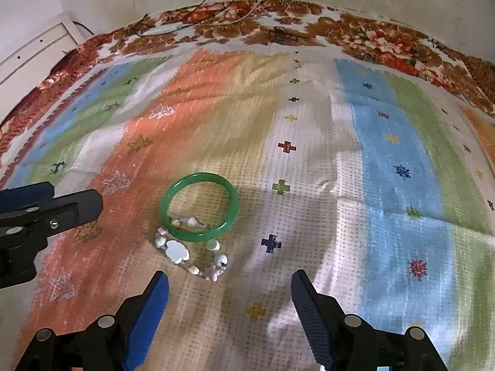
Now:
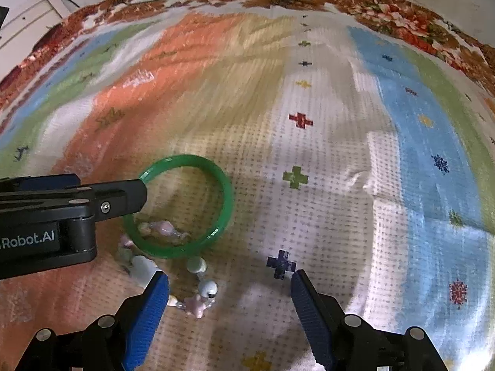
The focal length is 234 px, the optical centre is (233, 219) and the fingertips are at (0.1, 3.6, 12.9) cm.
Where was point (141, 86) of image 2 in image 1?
[164, 119]
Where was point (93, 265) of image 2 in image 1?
[134, 249]
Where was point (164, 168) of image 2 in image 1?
[188, 183]
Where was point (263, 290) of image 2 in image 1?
[259, 260]
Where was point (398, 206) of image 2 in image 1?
[359, 203]
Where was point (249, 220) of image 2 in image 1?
[249, 216]
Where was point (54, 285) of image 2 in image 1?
[99, 266]
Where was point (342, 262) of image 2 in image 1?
[314, 241]
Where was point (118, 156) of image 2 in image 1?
[151, 173]
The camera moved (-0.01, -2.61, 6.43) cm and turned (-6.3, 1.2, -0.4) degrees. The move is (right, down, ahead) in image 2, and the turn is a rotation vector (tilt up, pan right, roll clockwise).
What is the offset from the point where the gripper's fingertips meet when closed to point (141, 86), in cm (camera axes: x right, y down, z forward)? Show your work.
Match in image 1: (164, 119)
Lens distortion: too large to triangulate
Depth ≈ 22.2 cm
Right of the camera ≈ -10.5 cm
Down from the camera ≈ -15.2 cm
From the fingertips = (right, down, depth) - fingertips = (-10.5, -15.2, 22.2) - (0.1, 3.6, 12.9) = (-10.6, -18.8, 9.3) cm
Would the fingertips close on that exact spot? no
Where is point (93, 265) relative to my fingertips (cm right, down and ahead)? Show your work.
Match in image 1: (134, 249)
Lens distortion: too large to triangulate
Depth ≈ 13.7 cm
Right of the camera ≈ -9.6 cm
Down from the camera ≈ 3.1 cm
From the fingertips = (right, down, depth) - fingertips = (-9.6, 3.1, 13.7) - (0.1, 3.6, 12.9) = (-9.7, -0.5, 0.8) cm
Would the fingertips close on that exact spot? no
